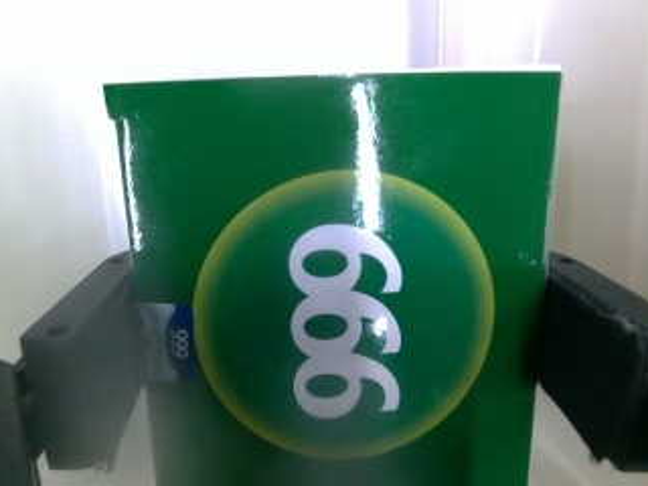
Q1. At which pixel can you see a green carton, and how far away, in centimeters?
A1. (341, 304), 7.8 centimeters

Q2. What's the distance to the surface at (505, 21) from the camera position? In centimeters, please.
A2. 19.1 centimeters.

